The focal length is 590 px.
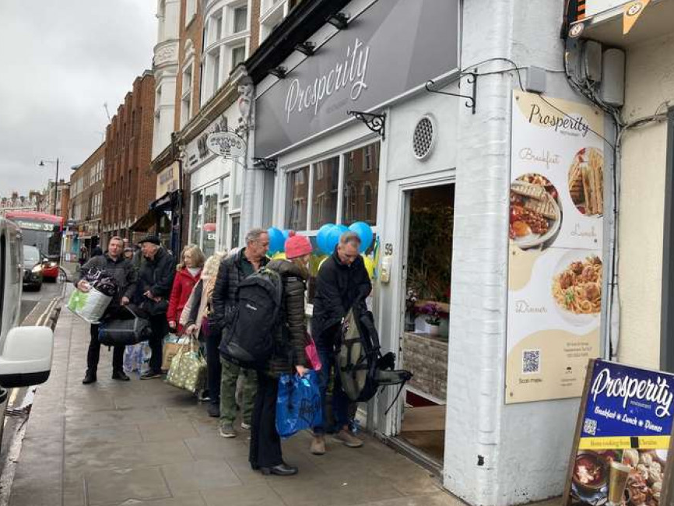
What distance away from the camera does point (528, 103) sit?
4.14 m

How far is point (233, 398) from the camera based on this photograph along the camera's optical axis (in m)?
5.69

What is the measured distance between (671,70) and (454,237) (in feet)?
6.19

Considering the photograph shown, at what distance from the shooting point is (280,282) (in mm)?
4525

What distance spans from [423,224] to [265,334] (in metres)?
4.48

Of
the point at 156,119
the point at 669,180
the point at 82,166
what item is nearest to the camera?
the point at 669,180

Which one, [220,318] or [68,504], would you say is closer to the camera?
[68,504]

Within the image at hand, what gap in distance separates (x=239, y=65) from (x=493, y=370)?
28.1ft

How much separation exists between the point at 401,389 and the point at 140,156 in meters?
27.8

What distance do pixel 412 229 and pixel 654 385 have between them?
4955 millimetres

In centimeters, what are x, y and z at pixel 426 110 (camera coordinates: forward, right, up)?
(531, 81, 129)

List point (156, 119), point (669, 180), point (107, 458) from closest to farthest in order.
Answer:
1. point (669, 180)
2. point (107, 458)
3. point (156, 119)

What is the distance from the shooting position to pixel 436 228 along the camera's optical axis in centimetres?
839

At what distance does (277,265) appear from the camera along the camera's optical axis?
4.54 meters

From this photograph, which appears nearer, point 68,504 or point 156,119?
point 68,504

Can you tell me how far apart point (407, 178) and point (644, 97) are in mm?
2107

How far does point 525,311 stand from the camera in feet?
13.6

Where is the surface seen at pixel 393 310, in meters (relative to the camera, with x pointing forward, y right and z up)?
(5.67, 0.54, -0.55)

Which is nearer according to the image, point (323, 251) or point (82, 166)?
point (323, 251)

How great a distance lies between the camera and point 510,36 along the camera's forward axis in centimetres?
409

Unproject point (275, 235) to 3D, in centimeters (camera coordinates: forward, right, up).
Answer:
(755, -78, 22)

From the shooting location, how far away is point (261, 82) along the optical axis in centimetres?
1057

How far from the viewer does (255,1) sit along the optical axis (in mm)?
12738
